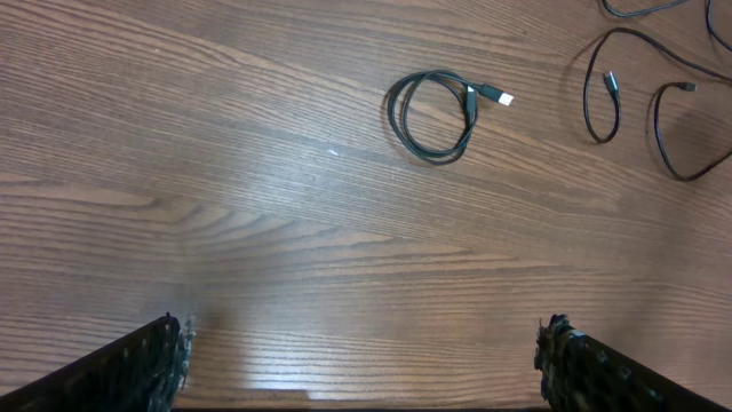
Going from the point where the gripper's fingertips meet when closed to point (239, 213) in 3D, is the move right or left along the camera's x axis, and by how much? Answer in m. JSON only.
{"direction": "left", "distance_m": 0.130}

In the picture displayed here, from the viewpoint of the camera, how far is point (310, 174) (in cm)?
40.2

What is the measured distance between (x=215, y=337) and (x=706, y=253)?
30.41 inches

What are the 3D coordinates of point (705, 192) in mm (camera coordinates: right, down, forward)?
(566, -23, 616)

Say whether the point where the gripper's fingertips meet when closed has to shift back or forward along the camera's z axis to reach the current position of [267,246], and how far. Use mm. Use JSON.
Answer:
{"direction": "forward", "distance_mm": 295}

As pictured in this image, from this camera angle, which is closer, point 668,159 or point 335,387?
point 335,387

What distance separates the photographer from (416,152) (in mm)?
440

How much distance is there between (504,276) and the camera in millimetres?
491

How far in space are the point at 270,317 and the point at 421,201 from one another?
215mm

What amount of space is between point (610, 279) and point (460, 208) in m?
0.285

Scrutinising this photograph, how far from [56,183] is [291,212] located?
210 millimetres

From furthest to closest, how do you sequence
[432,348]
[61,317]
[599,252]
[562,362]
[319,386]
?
[599,252]
[432,348]
[319,386]
[61,317]
[562,362]

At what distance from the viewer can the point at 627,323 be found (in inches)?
22.44

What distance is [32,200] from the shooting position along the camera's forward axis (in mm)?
323

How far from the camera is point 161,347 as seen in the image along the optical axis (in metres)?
0.086

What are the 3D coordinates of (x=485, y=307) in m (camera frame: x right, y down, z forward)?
(0.154, 0.131, 0.483)

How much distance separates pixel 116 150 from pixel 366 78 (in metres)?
0.261

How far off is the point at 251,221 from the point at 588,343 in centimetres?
34.8

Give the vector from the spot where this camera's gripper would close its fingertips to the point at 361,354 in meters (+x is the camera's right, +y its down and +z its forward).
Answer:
(-0.005, 0.138, 0.335)

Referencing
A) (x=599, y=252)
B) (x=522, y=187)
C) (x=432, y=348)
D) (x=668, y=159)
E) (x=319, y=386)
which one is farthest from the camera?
(x=668, y=159)

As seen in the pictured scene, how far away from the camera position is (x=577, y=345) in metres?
0.082

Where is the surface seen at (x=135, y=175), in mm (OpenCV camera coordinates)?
(-219, -29, 349)

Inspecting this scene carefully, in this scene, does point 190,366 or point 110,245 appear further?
point 190,366

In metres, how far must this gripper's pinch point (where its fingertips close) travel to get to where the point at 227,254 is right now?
0.317

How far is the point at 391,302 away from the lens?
1.443 ft

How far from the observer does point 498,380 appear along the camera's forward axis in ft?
1.624

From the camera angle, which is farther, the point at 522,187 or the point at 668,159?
the point at 668,159
